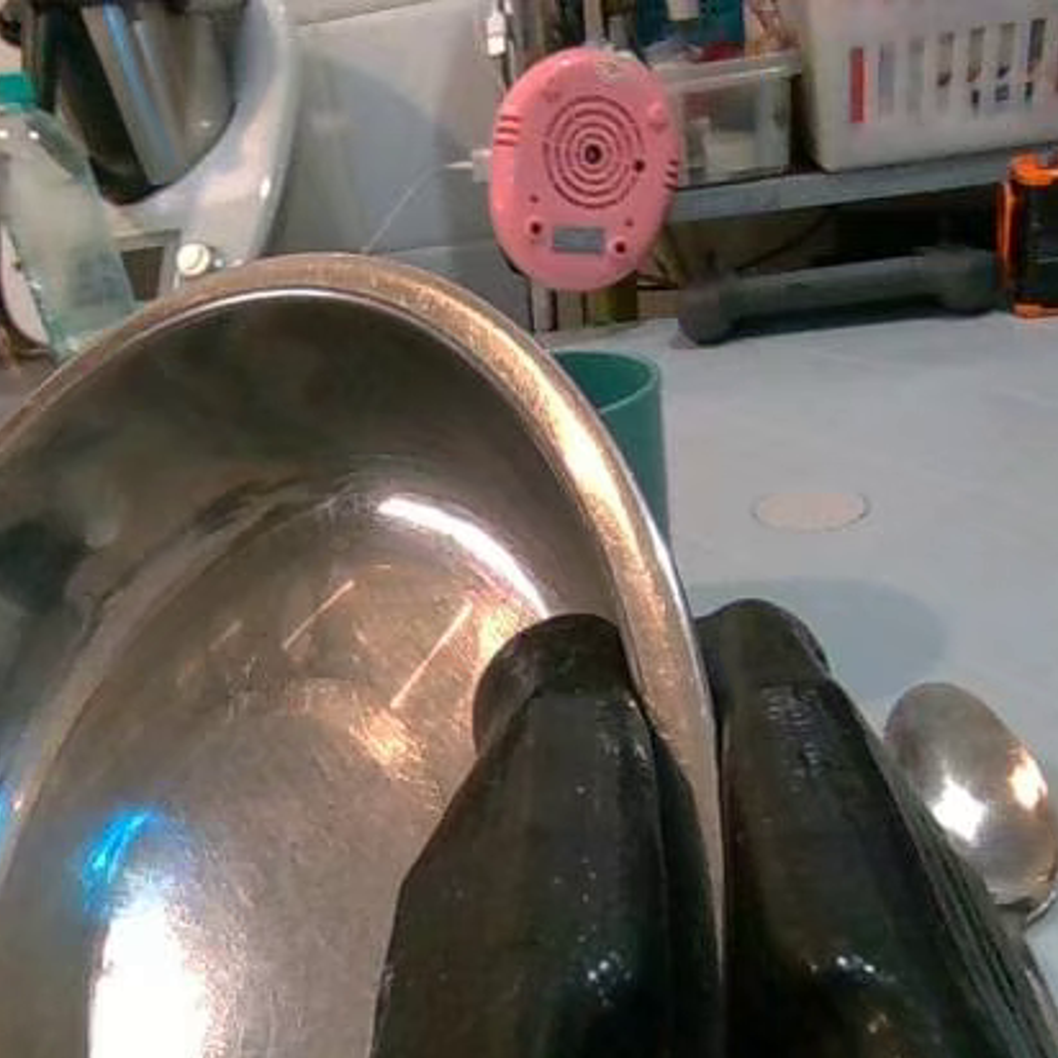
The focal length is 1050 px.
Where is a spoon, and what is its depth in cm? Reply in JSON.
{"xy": [979, 792], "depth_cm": 24.3}
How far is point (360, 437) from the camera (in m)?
0.145
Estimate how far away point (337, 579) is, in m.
0.153
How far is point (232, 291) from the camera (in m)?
0.133
